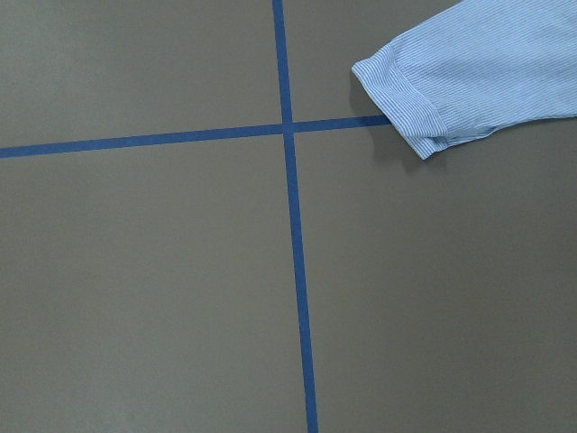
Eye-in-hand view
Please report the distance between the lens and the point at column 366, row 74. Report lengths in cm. ~39.3 cm
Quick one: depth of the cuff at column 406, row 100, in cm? ~38.6 cm
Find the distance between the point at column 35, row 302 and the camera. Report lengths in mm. ~403 mm
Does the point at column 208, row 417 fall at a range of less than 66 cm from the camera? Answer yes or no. yes
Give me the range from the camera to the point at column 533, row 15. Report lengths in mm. ~403 mm
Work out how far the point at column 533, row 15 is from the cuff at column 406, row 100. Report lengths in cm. ~15.6 cm
